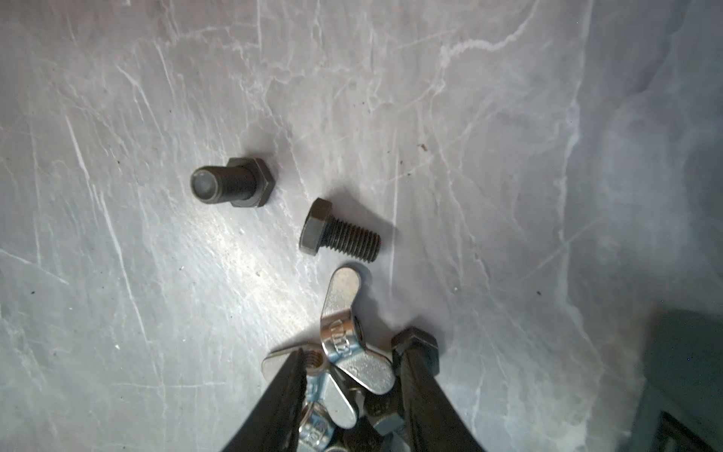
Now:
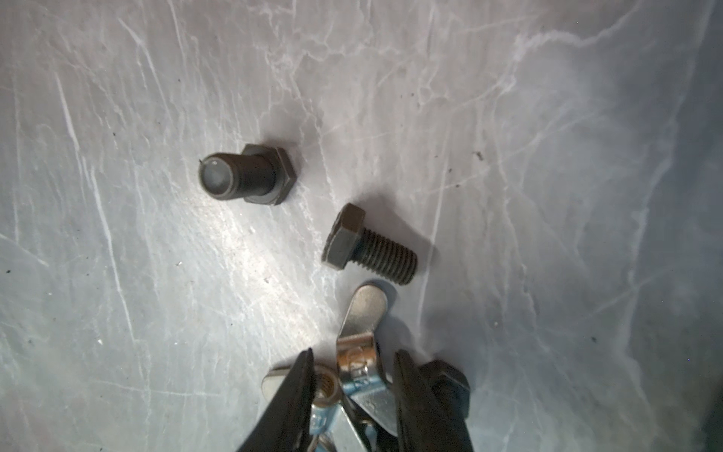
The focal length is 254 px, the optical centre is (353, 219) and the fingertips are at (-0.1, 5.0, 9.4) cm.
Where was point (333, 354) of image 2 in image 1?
[318, 330]
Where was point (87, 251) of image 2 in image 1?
[101, 266]
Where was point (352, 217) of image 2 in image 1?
[320, 209]
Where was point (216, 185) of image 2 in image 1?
[205, 192]
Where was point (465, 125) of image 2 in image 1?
[409, 124]
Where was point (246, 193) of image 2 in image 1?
[231, 198]
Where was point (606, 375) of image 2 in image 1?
[553, 323]
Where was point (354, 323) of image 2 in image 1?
[334, 301]
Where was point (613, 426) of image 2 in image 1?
[566, 368]
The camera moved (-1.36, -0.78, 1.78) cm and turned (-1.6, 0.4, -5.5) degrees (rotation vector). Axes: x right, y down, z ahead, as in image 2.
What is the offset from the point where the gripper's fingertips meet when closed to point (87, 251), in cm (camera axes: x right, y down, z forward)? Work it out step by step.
In image 1: (101, 266)
Lens distortion: small, but non-square pixels can throw off triangulation
Depth ≈ 12.8 cm
Right of the camera = (x - centre x) * depth / focal length = (87 - 353) * 12.8 / 254 = -13.4 cm
Down from the camera = (y - centre y) * depth / focal length = (251 - 219) * 12.8 / 254 = 1.6 cm
From the fingertips = (right, down, depth) - fingertips = (-13.4, 1.6, 12.8) - (-0.1, 5.0, 9.4) = (-13.3, -3.4, 3.4) cm
Between the fingers? no
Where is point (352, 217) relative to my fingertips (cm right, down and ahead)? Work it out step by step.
In image 1: (320, 209)
Lens distortion: small
Without the rotation = (320, 209) rotated by (1.6, -0.4, 5.5) degrees = (320, 199)
Disparity in x = 320 - 352 = -32 px
Pixels from centre = 320 - 353 = -33 px
Depth = (focal length * move right - pixels from centre * move ahead) / disparity = (254 * (-1.36) - (-33) * 1.78) / (-32) = (-345.44 - (-58.74)) / (-32) = -286.7 / (-32) = 9.0 cm
Right of the camera = (x - centre x) * depth / focal length = (352 - 353) * 9.0 / 254 = 0.0 cm
Down from the camera = (y - centre y) * depth / focal length = (217 - 219) * 9.0 / 254 = -0.1 cm
From the fingertips = (right, down, depth) - fingertips = (0.0, -0.1, 9.0) - (-0.1, 5.0, 9.4) = (0.1, -5.1, -0.4) cm
Between the fingers? no
